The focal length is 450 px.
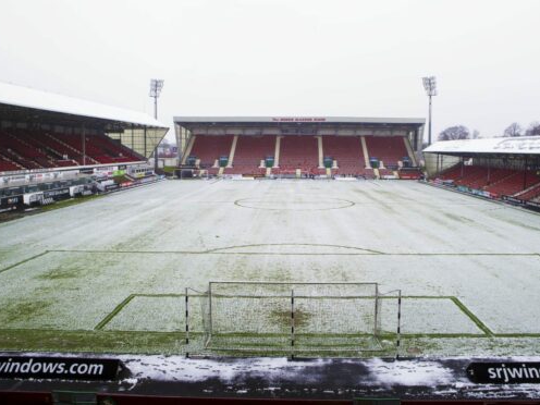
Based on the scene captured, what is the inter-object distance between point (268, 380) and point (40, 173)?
117 ft

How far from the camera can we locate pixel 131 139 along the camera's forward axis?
2688 inches

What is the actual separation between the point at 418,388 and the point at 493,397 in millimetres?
1362

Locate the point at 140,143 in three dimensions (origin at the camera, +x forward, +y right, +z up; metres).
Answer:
(69.28, -19.53, 9.01)

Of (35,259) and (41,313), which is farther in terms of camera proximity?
(35,259)

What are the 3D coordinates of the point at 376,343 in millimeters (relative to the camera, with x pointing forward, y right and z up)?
(10796, 2580, -3423)

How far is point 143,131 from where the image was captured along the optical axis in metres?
68.3

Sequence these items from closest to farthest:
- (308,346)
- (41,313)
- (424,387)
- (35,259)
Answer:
(424,387) → (308,346) → (41,313) → (35,259)

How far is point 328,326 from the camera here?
12.1 meters

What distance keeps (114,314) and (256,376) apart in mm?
5708

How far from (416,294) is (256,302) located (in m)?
5.25

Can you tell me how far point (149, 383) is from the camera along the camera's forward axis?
8.97 m

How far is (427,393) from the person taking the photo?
8.38 m

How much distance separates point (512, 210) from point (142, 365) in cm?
3234

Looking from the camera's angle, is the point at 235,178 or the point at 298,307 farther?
the point at 235,178

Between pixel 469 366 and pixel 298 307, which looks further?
pixel 298 307

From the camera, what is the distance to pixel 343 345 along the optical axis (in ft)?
35.3

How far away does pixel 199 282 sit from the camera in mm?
15865

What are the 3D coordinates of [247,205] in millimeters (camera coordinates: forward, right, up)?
(36389, -1783, -216)

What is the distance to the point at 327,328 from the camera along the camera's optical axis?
39.1 feet

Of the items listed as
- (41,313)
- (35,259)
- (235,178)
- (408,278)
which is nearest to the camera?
(41,313)

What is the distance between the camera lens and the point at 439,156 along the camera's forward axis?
206 feet

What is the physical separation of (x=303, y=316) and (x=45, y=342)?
658cm
